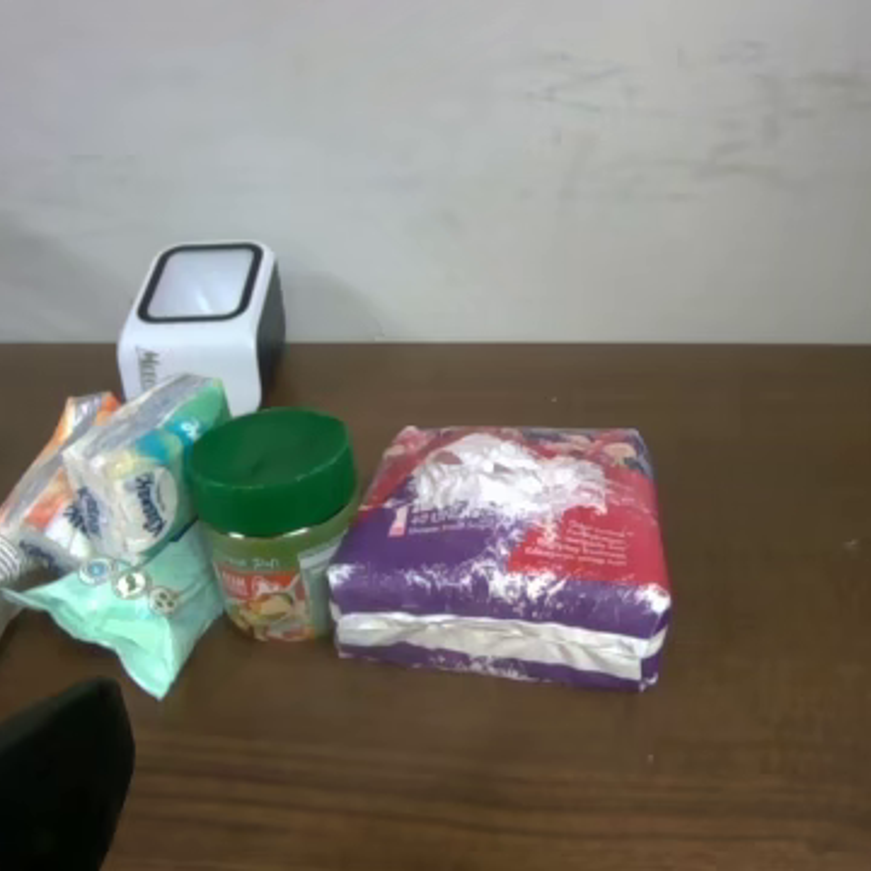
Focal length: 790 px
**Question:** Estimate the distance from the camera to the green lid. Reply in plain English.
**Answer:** The range from the camera to the green lid is 0.311 metres.

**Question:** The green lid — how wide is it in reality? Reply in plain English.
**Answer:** To grasp the green lid, the gripper must open about 0.063 metres.

